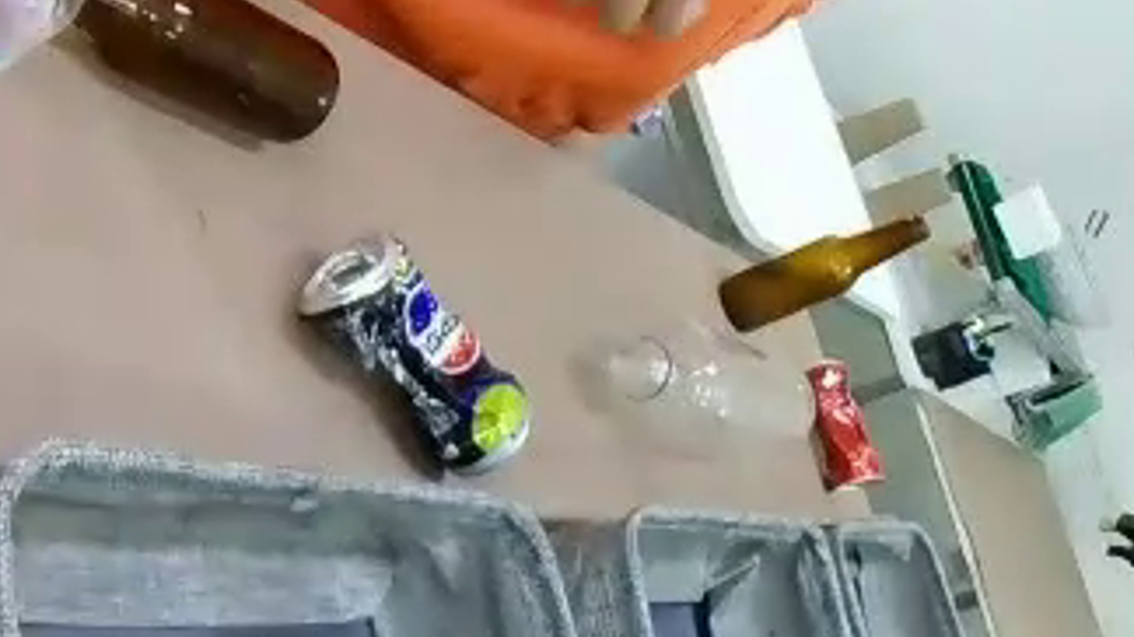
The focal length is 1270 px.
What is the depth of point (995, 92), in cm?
380.8
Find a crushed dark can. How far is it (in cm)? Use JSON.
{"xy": [372, 302], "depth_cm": 57.4}
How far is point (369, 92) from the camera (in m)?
0.71
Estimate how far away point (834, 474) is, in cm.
121.0
